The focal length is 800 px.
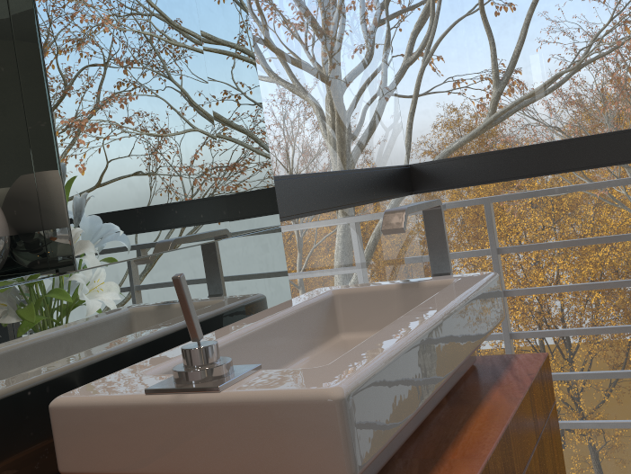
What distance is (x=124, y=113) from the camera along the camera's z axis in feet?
3.63

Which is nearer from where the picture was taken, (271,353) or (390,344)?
(390,344)

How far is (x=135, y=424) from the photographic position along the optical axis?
813 mm

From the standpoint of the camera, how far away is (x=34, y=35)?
3.18 feet

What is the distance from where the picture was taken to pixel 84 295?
40.0 inches

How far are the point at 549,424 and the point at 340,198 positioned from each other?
0.78 meters

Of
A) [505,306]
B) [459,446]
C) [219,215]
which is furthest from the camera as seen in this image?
[505,306]

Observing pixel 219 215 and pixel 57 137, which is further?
pixel 219 215

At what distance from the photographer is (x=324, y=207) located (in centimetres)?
181

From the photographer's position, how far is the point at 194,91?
128cm

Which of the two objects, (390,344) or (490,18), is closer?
(390,344)

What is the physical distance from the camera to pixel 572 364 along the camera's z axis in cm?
5389

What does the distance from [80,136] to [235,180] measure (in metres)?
0.43

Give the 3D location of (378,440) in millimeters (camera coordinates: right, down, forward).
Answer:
(61, 197, 785)

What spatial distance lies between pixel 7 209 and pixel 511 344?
6.12 meters

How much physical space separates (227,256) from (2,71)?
0.50 meters

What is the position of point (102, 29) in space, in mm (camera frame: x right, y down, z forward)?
(-295, -287, 1080)

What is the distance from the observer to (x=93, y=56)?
1058 mm

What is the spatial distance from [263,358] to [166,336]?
0.48 ft

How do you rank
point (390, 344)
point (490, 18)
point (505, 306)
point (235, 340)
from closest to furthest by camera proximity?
point (390, 344), point (235, 340), point (490, 18), point (505, 306)

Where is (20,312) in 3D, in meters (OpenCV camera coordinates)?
(-0.34, 0.09, 0.91)

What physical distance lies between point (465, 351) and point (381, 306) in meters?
0.32

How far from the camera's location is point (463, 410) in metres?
1.12
